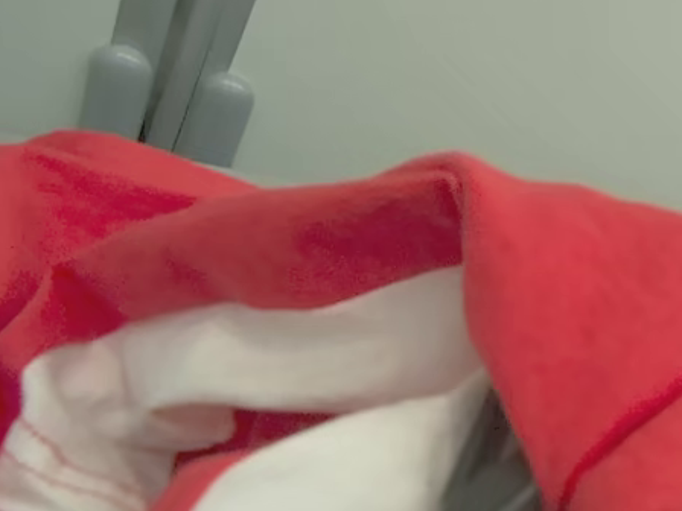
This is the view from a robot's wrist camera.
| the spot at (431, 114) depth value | 0.664 metres. |
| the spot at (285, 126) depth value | 0.658 metres. |
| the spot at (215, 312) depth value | 0.132 metres. |
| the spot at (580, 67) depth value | 0.637 metres. |
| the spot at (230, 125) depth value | 0.635 metres. |
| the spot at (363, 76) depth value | 0.628 metres. |
